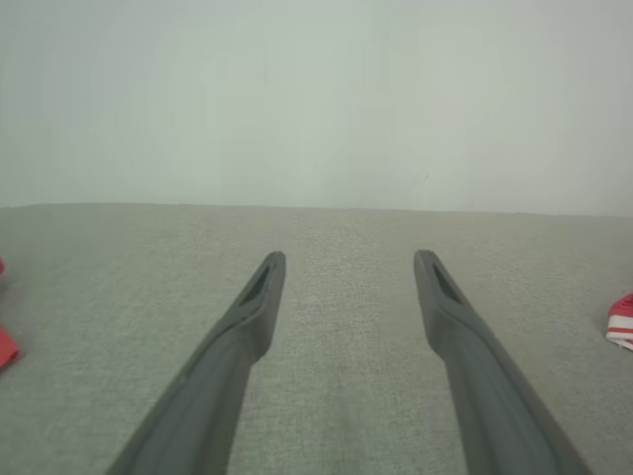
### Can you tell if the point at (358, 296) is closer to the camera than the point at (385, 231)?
yes

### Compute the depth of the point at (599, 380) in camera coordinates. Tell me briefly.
Estimated at 18.2 centimeters.

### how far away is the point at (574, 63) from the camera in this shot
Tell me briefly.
About 49.9 centimeters from the camera.

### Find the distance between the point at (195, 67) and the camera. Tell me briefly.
Around 47.0 centimeters.

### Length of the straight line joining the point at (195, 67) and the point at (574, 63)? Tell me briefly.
61.7 centimeters

